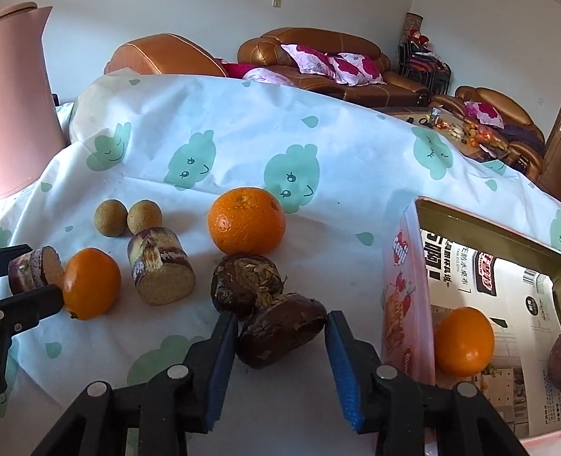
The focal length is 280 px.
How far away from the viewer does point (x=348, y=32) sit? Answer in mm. 2715mm
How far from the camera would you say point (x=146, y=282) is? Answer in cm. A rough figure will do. 13cm
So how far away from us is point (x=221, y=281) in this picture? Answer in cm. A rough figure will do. 14cm
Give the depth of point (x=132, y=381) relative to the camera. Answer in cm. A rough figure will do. 11cm
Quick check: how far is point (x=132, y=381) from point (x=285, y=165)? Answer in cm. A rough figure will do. 19cm
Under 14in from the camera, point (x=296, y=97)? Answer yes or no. Yes
